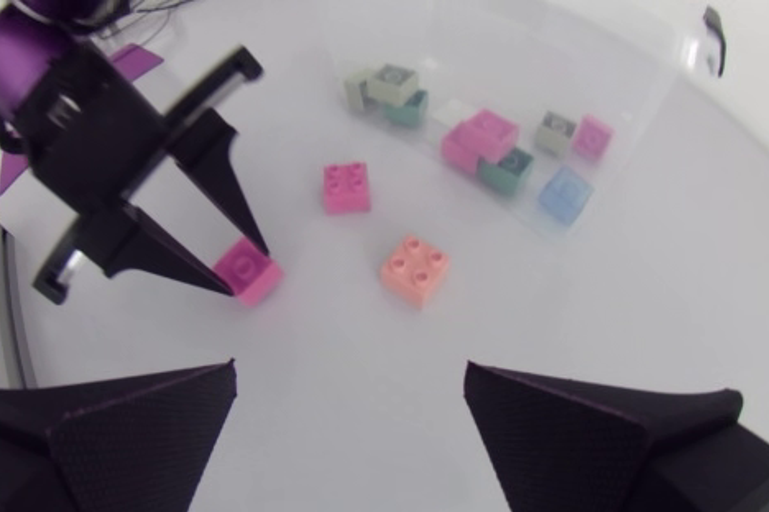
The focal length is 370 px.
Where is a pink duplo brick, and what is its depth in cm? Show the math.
Pixel: (247, 269)
Edge pixels: (227, 251), (269, 293)
Apparent size = sqrt((269 - 227)^2 + (293 - 251)^2) = 59 px
Real size ≈ 3.7 cm
Distance from the camera = focal length * real size / apparent size = 370 * 3.7 / 59 = 23.2 cm
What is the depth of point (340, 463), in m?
0.184
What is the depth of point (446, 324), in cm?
21.9
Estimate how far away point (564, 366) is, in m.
0.197
